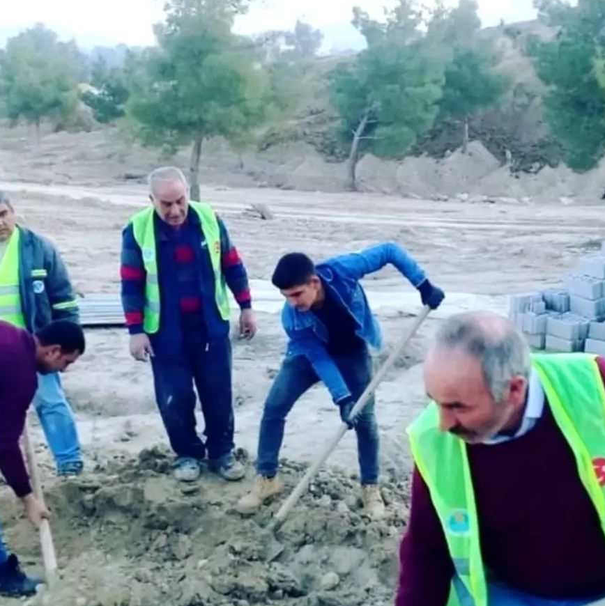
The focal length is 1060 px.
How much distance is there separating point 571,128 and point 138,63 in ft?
34.4

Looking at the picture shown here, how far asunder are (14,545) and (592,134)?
53.8 feet

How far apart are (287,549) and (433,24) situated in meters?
29.6

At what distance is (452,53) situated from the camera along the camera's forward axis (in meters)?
32.9

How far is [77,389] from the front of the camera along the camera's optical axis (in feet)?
25.4

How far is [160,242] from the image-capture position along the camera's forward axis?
5217mm

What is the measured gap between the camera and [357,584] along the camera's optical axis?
460 centimetres

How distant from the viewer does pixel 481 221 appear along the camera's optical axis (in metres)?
21.3

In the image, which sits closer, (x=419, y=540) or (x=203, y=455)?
(x=419, y=540)

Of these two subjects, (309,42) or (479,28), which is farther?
(309,42)

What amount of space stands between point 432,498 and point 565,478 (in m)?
0.32

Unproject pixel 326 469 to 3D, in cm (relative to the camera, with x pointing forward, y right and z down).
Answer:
(569, 13, 90)

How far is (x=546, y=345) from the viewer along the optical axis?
9.31 metres

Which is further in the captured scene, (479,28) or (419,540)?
(479,28)

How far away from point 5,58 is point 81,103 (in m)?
3.26

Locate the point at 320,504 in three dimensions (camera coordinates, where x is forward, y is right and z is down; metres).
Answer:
(5.08, 0.09, 0.97)

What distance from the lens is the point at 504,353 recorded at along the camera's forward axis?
2.31 m

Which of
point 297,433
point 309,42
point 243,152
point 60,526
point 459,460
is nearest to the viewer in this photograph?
point 459,460

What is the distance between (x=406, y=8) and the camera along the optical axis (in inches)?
1228

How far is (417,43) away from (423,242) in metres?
14.6

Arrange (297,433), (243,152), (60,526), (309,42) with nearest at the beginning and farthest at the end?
(60,526) → (297,433) → (243,152) → (309,42)

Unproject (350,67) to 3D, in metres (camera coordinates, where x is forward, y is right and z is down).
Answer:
(31.40, 1.41, -6.91)

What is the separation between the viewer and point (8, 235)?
211 inches
